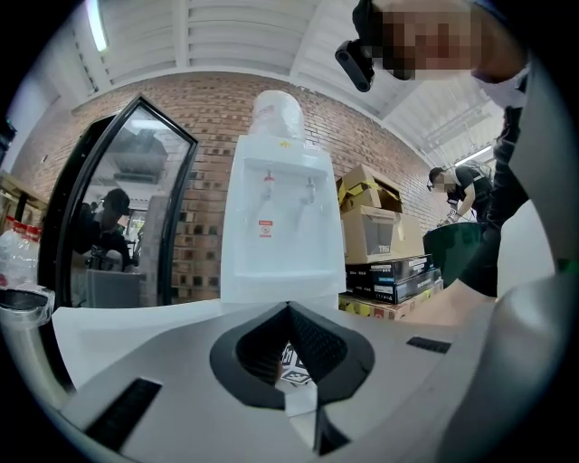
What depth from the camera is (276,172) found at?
1.183 ft

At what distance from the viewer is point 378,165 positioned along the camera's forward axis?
46.31 inches

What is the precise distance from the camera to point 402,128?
1554 mm

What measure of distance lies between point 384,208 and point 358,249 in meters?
0.32

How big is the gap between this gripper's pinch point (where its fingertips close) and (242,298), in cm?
20.6

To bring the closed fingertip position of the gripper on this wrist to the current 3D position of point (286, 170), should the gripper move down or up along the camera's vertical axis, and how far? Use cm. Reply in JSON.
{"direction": "up", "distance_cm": 21.7}

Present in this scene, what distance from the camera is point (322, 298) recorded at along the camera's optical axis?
0.33 m

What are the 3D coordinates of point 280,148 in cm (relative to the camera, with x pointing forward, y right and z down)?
(35.6, -3.3, -22.8)

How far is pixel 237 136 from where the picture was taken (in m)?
0.74

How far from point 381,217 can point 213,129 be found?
42.42 inches

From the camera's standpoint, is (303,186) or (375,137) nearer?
(303,186)

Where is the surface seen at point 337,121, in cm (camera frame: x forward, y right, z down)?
(110.6, 45.6, -105.6)

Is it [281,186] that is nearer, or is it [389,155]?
[281,186]

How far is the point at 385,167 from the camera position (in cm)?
122.1

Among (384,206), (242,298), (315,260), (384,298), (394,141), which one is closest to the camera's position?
(242,298)

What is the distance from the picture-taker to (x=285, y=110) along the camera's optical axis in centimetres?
46.1

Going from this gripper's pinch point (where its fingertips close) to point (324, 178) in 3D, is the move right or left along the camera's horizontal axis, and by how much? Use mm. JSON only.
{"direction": "right", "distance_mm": 89}

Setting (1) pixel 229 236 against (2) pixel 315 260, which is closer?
(1) pixel 229 236

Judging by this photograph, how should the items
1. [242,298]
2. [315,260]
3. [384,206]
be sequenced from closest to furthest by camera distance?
[242,298], [315,260], [384,206]

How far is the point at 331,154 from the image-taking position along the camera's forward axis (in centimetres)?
96.2

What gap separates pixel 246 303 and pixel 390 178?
1.63m

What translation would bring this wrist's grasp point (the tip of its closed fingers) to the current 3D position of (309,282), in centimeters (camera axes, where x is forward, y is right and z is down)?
(19.5, 3.5, 7.3)

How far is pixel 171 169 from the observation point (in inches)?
17.75

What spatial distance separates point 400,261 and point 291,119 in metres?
0.69

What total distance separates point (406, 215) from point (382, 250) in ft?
0.96

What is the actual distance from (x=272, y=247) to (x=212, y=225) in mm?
451

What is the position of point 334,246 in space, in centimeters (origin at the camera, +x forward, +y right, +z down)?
(34.9, 11.2, 4.7)
